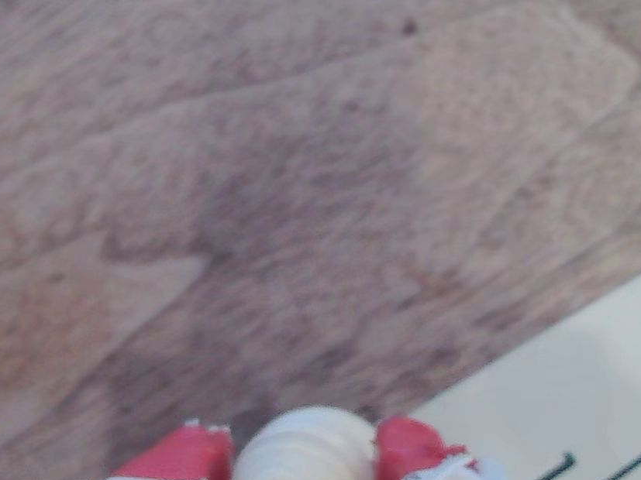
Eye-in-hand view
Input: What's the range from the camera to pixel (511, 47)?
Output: roughly 6.2in
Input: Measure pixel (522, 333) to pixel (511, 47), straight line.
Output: roughly 2.0in
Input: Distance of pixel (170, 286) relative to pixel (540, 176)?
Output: roughly 2.4in
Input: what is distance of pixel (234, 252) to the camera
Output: roughly 5.9in
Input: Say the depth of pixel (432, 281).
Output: roughly 5.7in
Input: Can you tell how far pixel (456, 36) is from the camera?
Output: roughly 6.3in
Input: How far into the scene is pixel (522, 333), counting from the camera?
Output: roughly 5.5in
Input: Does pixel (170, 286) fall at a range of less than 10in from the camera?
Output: yes
